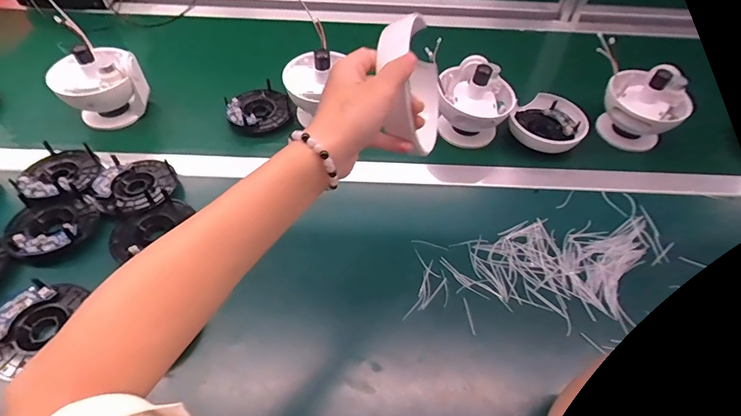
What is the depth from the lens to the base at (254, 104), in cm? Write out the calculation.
Edge pixels: (229, 123), (288, 97)
True size parallel to the image plane ≈ 10.2 cm
Apparent size = √((288 - 229)² + (123 - 97)²) = 64 px
Focal length ≈ 420 px
Depth = focal length · true size / apparent size = 420 · 10.2 / 64 = 66.9 cm
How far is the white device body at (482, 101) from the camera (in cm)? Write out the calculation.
Edge pixels: (476, 54), (476, 149)
True size parallel to the image plane ≈ 14.4 cm
Apparent size = 149 - 54 = 95 px
Depth = focal length · true size / apparent size = 420 · 14.4 / 95 = 63.7 cm
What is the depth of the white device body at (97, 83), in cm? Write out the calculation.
Edge pixels: (46, 85), (149, 85)
True size parallel to the image plane ≈ 15.6 cm
Apparent size = 149 - 46 = 103 px
Depth = focal length · true size / apparent size = 420 · 15.6 / 103 = 63.6 cm
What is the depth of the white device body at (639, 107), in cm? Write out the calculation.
Edge pixels: (604, 107), (694, 107)
True size parallel to the image plane ≈ 14.4 cm
Apparent size = 694 - 604 = 90 px
Depth = focal length · true size / apparent size = 420 · 14.4 / 90 = 67.2 cm
